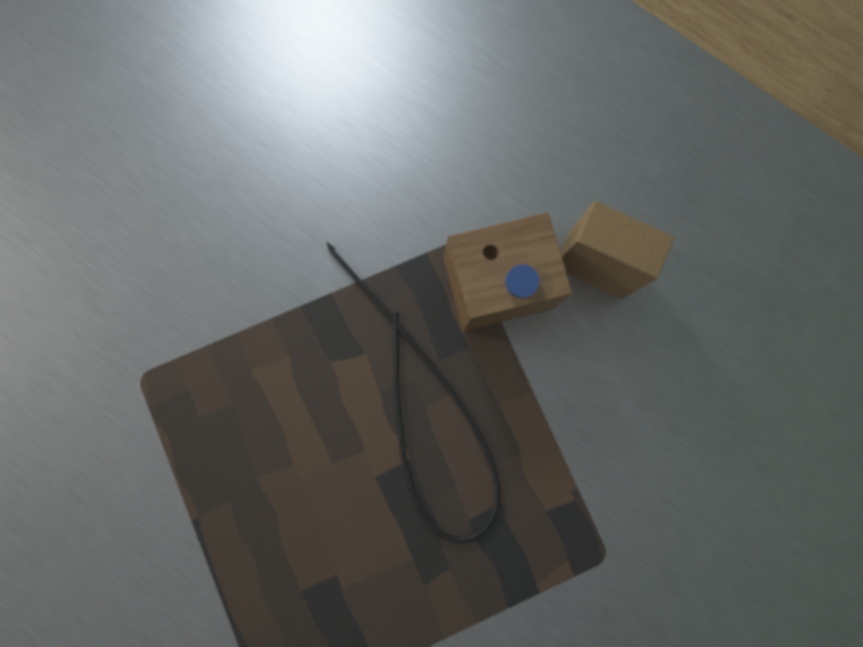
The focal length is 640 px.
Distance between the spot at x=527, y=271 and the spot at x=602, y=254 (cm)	6.0
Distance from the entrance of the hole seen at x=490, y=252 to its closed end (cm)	1.9
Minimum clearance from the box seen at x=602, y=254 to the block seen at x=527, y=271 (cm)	1.0
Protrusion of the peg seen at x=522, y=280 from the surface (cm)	0.7
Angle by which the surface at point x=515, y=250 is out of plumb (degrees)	90
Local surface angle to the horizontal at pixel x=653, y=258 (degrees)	0
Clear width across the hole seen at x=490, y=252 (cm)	1.3
